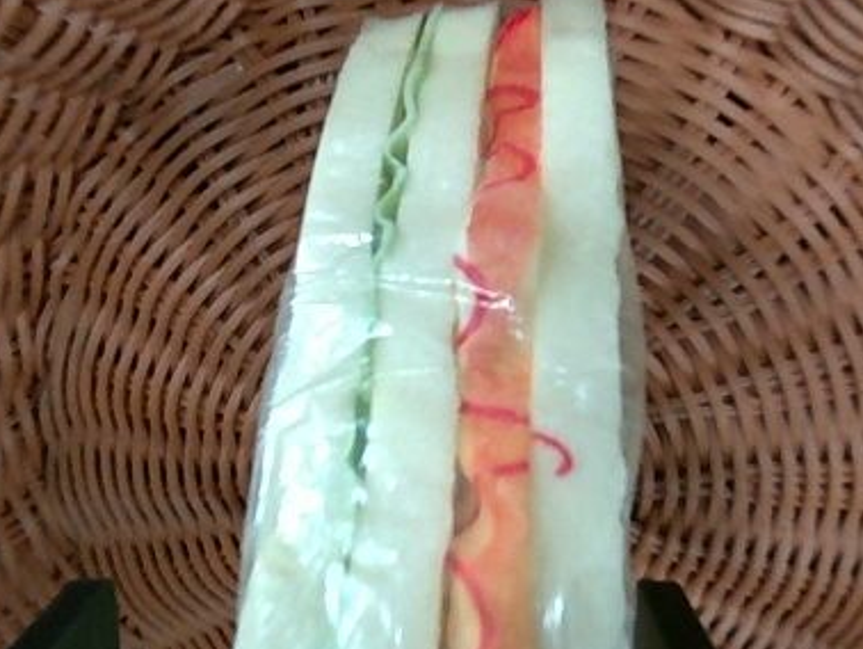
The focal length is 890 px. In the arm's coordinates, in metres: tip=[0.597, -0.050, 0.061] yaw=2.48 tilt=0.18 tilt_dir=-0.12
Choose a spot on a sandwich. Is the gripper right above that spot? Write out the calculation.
Sandwich: at (444, 508)
Going straight down, the gripper lands at: (427, 482)
Gap right in the image ≈ 0.018 m
Gap up in the image ≈ 0.039 m (measured parallel to the ground, though from here the point appears below the landing spot)
Image right, in the arm's axes = (cos(yaw), sin(yaw)) = (cos(2.48), sin(2.48)) = (-0.789, 0.614)
Image up, in the arm's axes = (-sin(yaw), cos(yaw)) = (-0.614, -0.789)
Move = gap right × image right + gap up × image up = 0.018 × (-0.789, 0.614) + 0.039 × (-0.614, -0.789) = (-0.038, -0.020) m
New position = tip + move = (0.597, -0.050) + (-0.038, -0.020) = (0.559, -0.070) m
Length of the move = √((-0.038)² + (-0.020)²) = 0.043 m
Lined up (within 0.02 m)? 0.043 ≥ 0.02, so no
